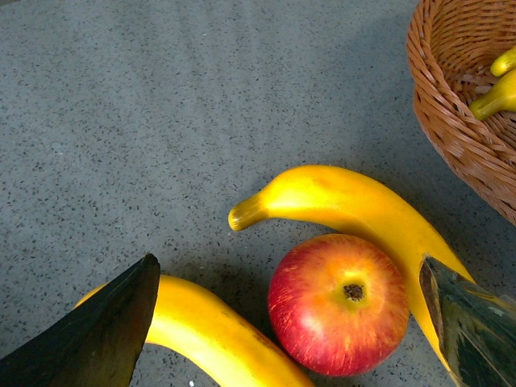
is the woven wicker basket @ (455,38) sitting to the left of the fingers?
=> no
Would a person carrying the woven wicker basket @ (455,38) over to the apple have to move it toward the right or the left side of the photo?
=> left
Image-space vertical direction needed to move the woven wicker basket @ (455,38) onto the apple: up or down?
=> down
Taking the woven wicker basket @ (455,38) as the reference, is the apple farther or closer from the camera's point of view?
=> closer
